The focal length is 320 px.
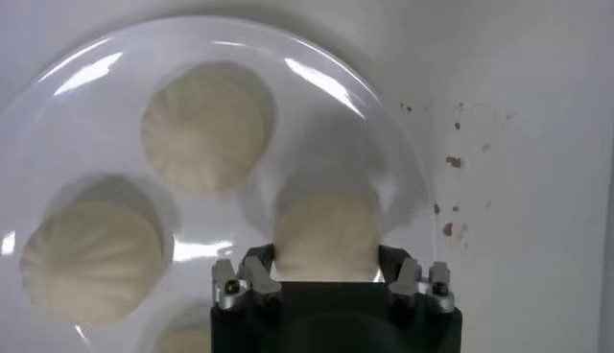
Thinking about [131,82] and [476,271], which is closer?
[131,82]

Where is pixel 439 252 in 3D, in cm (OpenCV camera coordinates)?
(11.1, 6.2, 27.1)

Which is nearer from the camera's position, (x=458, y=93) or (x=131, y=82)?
(x=131, y=82)

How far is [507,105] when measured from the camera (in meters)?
0.28

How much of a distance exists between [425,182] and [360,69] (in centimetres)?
10.4

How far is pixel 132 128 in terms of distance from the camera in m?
0.22

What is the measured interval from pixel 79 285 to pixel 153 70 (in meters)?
0.14

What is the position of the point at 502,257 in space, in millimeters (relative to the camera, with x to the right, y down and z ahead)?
(170, 69, 280)

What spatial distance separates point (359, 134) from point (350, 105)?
23 millimetres

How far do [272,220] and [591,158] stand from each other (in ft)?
0.96

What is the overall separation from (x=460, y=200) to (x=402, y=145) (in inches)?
3.22

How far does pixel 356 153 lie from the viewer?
245mm

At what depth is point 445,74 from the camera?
267 mm

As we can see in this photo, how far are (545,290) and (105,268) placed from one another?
35.4 centimetres

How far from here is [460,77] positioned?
0.881 ft

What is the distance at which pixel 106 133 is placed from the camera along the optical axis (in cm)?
21.9

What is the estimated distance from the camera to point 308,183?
246mm

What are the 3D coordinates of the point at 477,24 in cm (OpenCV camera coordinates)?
(14.2, -13.3, 26.9)

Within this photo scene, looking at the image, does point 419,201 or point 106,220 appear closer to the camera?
point 106,220

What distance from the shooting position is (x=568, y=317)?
0.29 meters

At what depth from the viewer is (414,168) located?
241 millimetres

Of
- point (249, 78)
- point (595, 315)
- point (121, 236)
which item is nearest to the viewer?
point (121, 236)

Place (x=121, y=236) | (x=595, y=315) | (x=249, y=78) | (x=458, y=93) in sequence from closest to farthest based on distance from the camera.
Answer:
(x=121, y=236)
(x=249, y=78)
(x=458, y=93)
(x=595, y=315)
